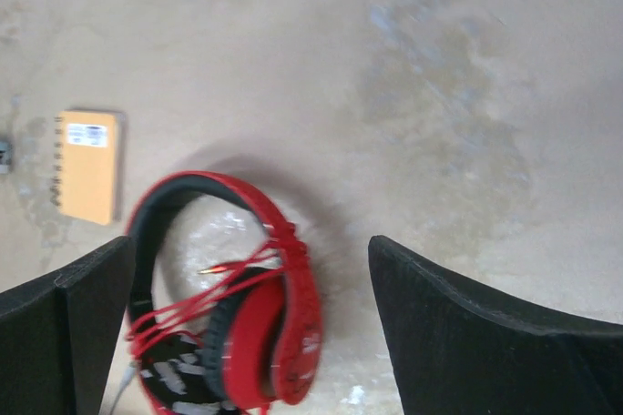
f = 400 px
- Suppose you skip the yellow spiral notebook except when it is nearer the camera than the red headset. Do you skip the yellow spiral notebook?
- Yes.
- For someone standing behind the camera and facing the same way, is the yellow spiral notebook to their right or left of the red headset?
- Left.
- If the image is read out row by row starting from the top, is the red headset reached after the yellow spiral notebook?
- Yes.
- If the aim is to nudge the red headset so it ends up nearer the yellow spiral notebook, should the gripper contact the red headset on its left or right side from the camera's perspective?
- Right.
